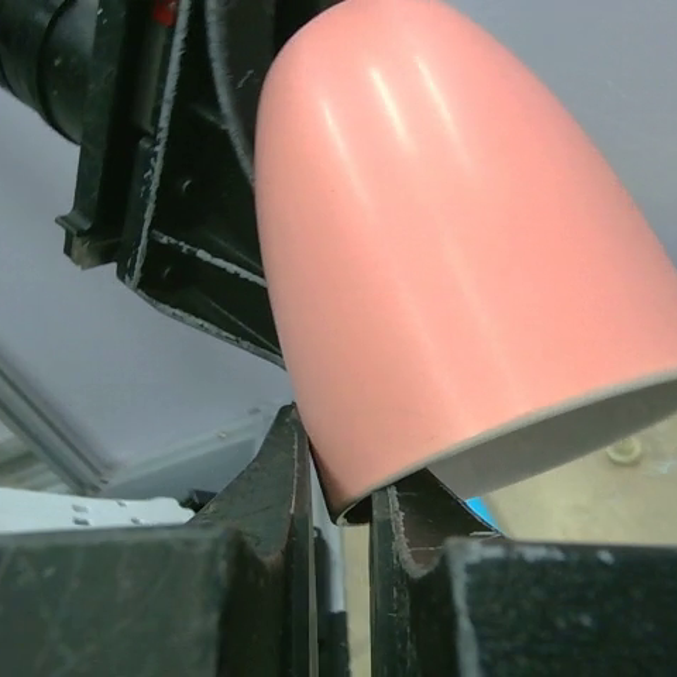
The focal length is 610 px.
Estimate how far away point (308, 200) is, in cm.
11.3
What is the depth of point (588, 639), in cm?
3.0
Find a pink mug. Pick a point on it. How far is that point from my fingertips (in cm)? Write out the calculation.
Where the fingertips would meet: at (343, 455), depth ≈ 14.8 cm
Pink mug: at (495, 334), depth ≈ 9.3 cm
Ahead = object depth - fingertip depth = 9.3 - 14.8 = -5.5 cm
Right of the fingertips ≈ 2.4 cm
Down from the fingertips ≈ -2.8 cm
Straight-line distance = sqrt(ahead^2 + right^2 + down^2) = sqrt((-5.5)^2 + 2.4^2 + (-2.8)^2) = 6.6 cm
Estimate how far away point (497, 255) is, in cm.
9.7
